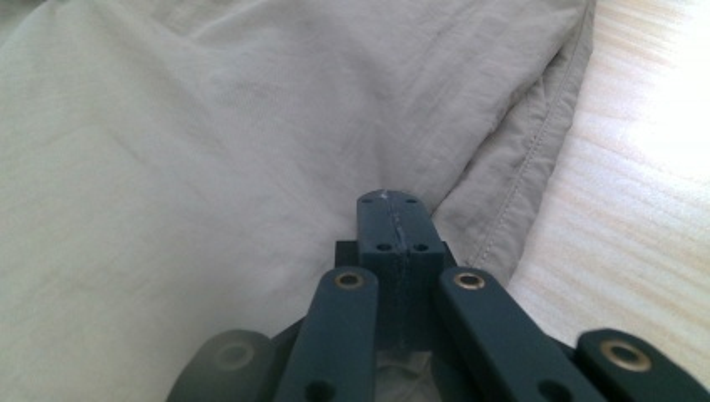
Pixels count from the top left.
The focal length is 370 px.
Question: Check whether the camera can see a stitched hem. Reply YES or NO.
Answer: YES.

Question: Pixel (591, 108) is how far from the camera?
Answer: 14.1cm.

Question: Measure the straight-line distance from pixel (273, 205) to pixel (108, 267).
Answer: 4.5cm.

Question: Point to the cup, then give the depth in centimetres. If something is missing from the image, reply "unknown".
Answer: unknown

